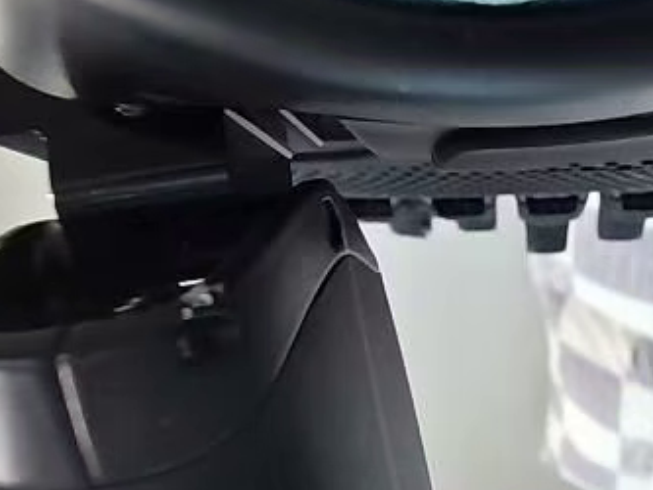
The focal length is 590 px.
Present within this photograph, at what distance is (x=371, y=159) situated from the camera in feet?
0.264

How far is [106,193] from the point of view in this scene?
72 mm

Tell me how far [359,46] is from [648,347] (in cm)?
89.4

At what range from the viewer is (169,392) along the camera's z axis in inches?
2.22

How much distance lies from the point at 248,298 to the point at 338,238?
0.072ft

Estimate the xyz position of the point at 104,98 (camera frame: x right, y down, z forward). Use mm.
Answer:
(-23, -16, 70)

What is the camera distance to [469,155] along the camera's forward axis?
7.4 centimetres

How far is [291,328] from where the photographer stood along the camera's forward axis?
0.063 meters

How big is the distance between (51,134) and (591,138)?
6.3cm

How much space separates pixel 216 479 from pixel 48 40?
0.145 feet

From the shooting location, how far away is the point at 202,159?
0.225 feet

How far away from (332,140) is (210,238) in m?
0.021

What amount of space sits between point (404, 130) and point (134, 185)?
0.031 metres

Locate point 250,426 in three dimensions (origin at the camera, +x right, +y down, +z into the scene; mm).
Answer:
(-7, 17, 57)

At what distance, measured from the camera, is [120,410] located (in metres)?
0.056

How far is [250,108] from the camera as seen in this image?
2.65 inches

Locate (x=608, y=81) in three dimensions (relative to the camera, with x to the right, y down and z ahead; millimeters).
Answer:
(26, -15, 51)

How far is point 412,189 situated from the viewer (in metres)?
0.093
